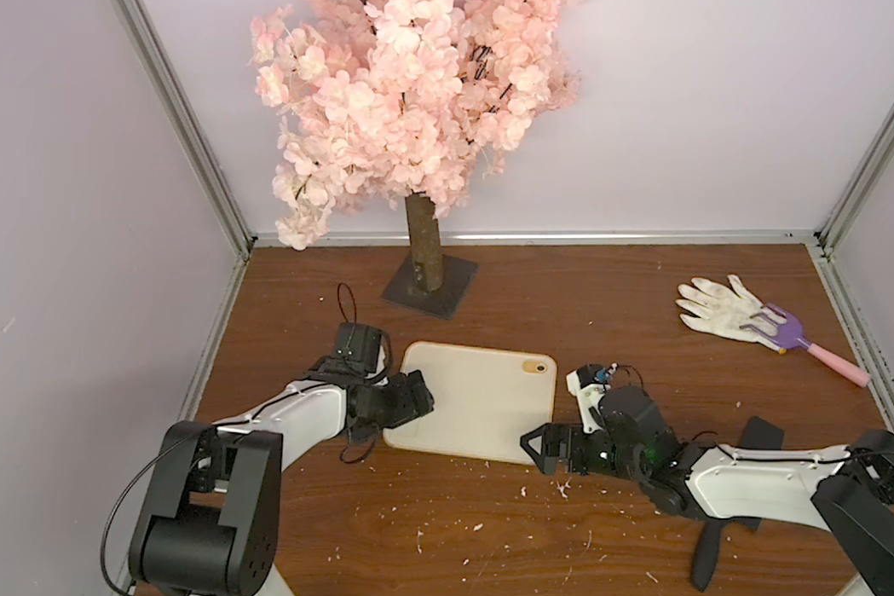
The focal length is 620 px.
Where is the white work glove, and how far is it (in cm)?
(709, 308), 112.2 cm
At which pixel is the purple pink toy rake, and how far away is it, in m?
(790, 335), 1.068 m
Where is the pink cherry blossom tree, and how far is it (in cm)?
(397, 109), 65.8 cm
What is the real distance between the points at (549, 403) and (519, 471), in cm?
12.2
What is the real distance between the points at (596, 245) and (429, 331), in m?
0.384
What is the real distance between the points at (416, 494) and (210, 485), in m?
0.424
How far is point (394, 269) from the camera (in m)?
1.189
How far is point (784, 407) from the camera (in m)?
1.003
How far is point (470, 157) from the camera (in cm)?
89.0
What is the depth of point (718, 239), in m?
1.283
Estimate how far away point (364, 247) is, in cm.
124.6
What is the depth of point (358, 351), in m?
0.776
